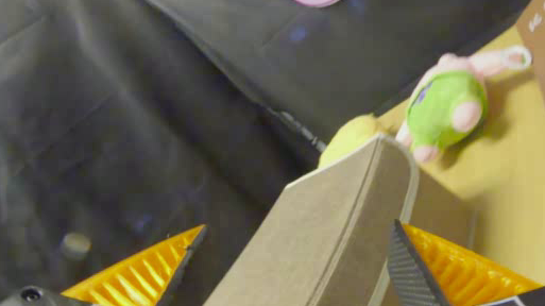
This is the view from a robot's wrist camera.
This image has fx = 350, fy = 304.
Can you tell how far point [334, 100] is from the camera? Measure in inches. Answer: Close to 40.2 inches.
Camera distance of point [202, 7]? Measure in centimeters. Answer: Roughly 99.5 centimeters from the viewpoint.
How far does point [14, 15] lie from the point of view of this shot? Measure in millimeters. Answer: About 818 millimeters.
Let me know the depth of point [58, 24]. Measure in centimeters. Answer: Its depth is about 89.2 centimeters.
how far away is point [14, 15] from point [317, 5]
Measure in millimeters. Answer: Straight line: 977 millimeters.
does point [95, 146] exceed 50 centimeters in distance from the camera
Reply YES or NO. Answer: YES
